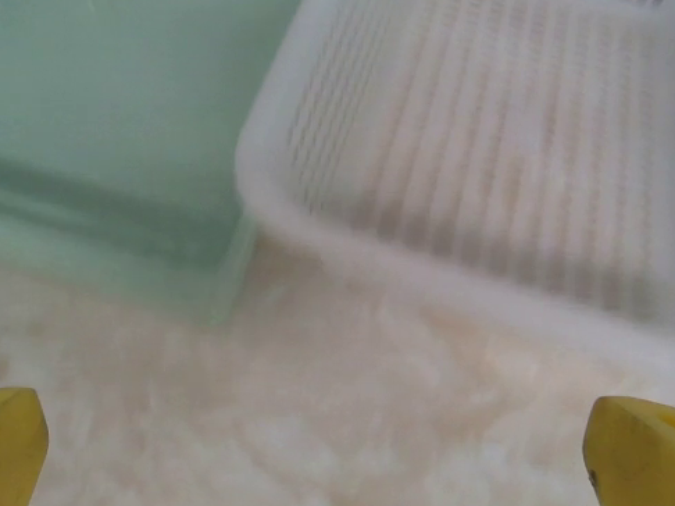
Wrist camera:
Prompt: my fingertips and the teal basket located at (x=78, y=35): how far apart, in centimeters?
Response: Distance is 34 cm.

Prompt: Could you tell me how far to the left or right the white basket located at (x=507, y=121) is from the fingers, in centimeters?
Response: 12 cm right, more or less.

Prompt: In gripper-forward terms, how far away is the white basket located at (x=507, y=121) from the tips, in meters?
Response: It's 0.28 m.

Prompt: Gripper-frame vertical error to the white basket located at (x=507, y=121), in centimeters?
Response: You'd move 3 cm down.

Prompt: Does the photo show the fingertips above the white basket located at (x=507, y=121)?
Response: No.

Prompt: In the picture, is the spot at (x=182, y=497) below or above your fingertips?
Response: The spot at (x=182, y=497) appears below the fingertips in the picture.

